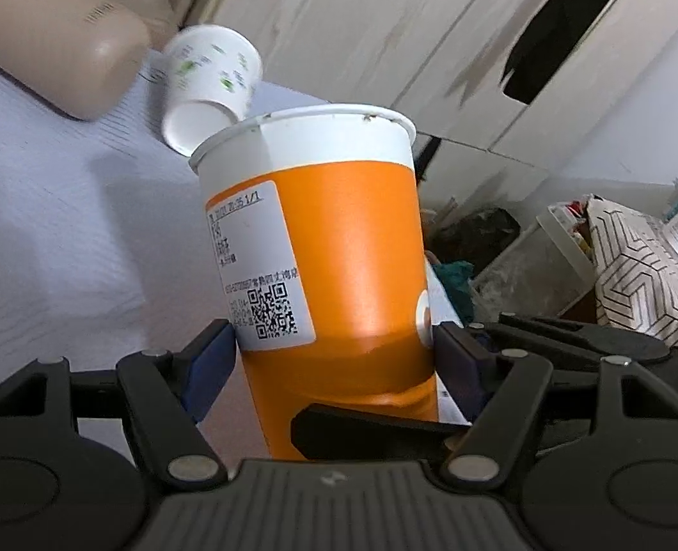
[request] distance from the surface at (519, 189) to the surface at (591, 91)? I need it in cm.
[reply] I get 37 cm.
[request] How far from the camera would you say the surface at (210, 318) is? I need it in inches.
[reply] Estimated at 9 in.
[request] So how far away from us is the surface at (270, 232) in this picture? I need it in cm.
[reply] It's roughly 13 cm from the lens.
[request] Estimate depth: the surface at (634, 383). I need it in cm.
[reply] It's about 8 cm away.
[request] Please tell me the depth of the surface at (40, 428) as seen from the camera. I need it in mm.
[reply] That's 64 mm.
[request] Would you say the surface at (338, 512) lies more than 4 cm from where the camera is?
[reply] yes
